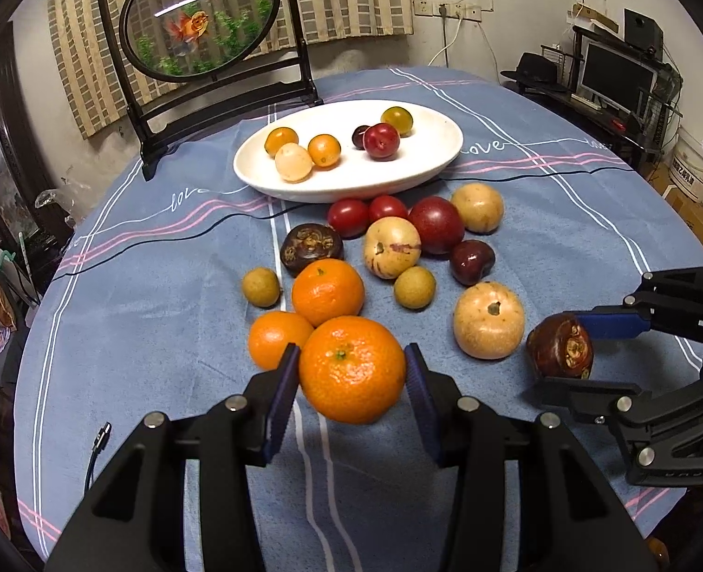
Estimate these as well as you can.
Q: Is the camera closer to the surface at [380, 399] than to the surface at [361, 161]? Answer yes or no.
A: Yes
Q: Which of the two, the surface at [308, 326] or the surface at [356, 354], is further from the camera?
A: surface at [308, 326]
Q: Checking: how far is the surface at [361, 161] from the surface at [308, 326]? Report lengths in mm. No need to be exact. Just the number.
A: 207
